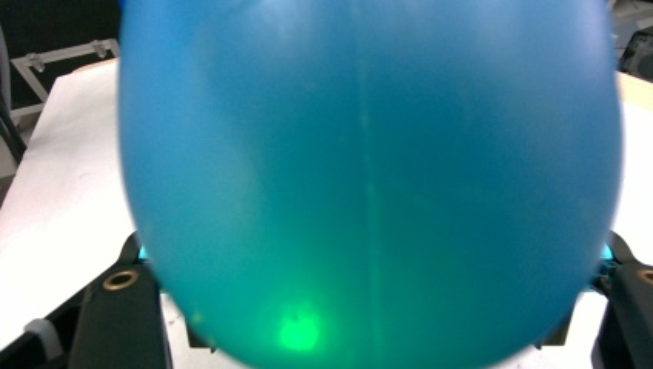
Prompt: depth of the point at (65, 282)
Answer in a sentence.
Response: The estimated depth of the point at (65, 282) from the camera is 20.2cm.

Prompt: What's the camera depth reading for the point at (57, 139)? Answer in a sentence.
Response: From where the picture was taken, the point at (57, 139) is about 32.8cm away.

Prompt: Which one's nearer, the point at (22, 203) or the point at (82, 245)? Answer in a sentence.
Response: From the camera's viewpoint, the closer of the point at (22, 203) and the point at (82, 245) is the point at (82, 245).

Prompt: Tell me how far into the scene the point at (46, 132) sits, measured from the camera. Answer in a sentence.
Response: In camera coordinates, the point at (46, 132) has a depth of 34.0cm.

Prompt: Please determine how far apart the point at (82, 245) and the point at (622, 203) are. Answer in a sentence.
Response: The Euclidean distance from the point at (82, 245) to the point at (622, 203) measures 35.2cm.

Prompt: Depth estimate for the point at (638, 140), please. Answer in a sentence.
Response: The scene depth at the point at (638, 140) is 25.0cm.

Prompt: Would you say the point at (622, 203) lies more than 30cm from where the camera is? Return a boolean.
Response: False

Prompt: Estimate how far the point at (22, 203) lies from the point at (65, 282) in the physical scene. Answer in a sentence.
Response: The actual distance between the point at (65, 282) and the point at (22, 203) is close to 10.9cm.

